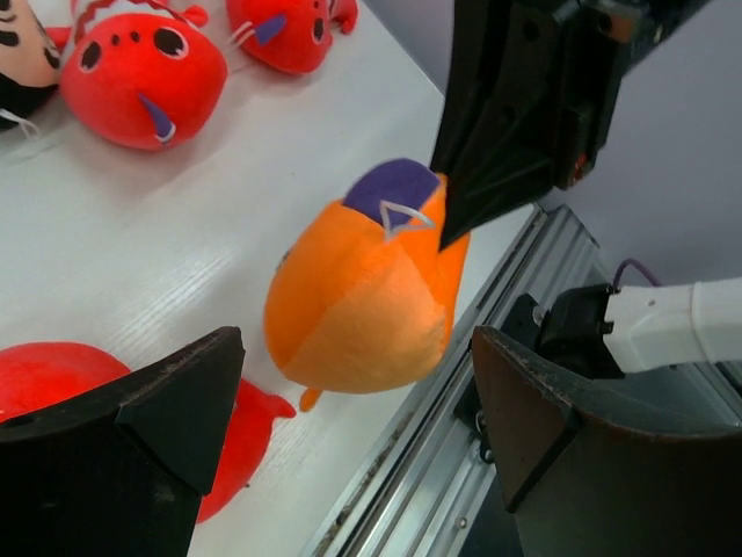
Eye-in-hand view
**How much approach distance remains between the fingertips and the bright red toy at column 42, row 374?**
28 mm

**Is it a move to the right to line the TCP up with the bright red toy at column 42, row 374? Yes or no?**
no

